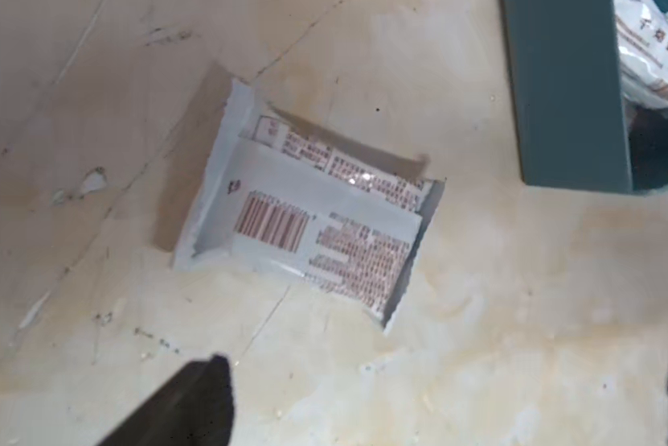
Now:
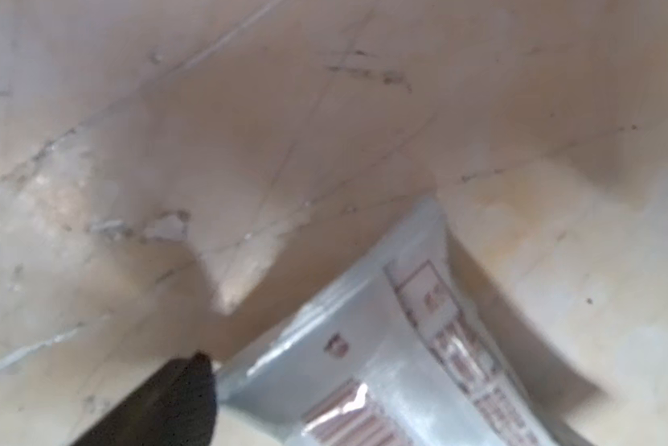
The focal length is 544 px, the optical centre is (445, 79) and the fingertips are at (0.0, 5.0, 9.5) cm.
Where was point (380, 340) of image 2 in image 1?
[255, 166]
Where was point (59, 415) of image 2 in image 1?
[82, 337]
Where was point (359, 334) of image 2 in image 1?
[242, 172]
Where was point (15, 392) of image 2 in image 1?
[45, 335]
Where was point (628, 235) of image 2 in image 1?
[376, 62]
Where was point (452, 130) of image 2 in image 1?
[236, 47]
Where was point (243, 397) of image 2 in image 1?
[195, 249]
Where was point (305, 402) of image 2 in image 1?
[232, 222]
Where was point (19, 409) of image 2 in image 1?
[53, 346]
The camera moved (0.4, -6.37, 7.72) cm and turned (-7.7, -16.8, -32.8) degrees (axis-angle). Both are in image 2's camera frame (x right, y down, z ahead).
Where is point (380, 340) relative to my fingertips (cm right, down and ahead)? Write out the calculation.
In image 1: (255, 166)
Lens distortion: small
Without the rotation = (255, 166) rotated by (7.7, 16.8, 32.8) degrees = (418, 26)
Shift in y = 26 - 340 = -314 px
Pixels from centre = 26 - 79 = -53 px
Depth = (focal length * move down - pixels from centre * move ahead) / shift = (544 * (-6.37) - (-53) * 7.72) / (-314) = (-3465.28 - (-409.16)) / (-314) = -3056.12 / (-314) = 9.7 cm
Right of the camera: about -1.2 cm
Down from the camera: about 4.4 cm
From the fingertips = (right, down, depth) - fingertips = (-1.2, 4.4, 9.7) - (0.0, 5.0, 9.5) = (-1.2, -0.6, 0.2) cm
Between the fingers? maybe
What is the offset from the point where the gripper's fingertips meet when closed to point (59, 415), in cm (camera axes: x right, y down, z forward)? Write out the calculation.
In image 1: (82, 337)
Lens distortion: small
Without the rotation = (82, 337) rotated by (7.7, 16.8, 32.8) degrees = (234, 72)
Shift in y = 72 - 415 = -343 px
Pixels from centre = 72 - 79 = -7 px
Depth = (focal length * move down - pixels from centre * move ahead) / shift = (544 * (-6.37) - (-7) * 7.72) / (-343) = (-3465.28 - (-54.04)) / (-343) = -3411.24 / (-343) = 9.9 cm
Right of the camera: about -7.1 cm
Down from the camera: about 5.8 cm
From the fingertips = (right, down, depth) - fingertips = (-7.1, 5.8, 9.9) - (0.0, 5.0, 9.5) = (-7.1, 0.8, 0.4) cm
Between the fingers? no
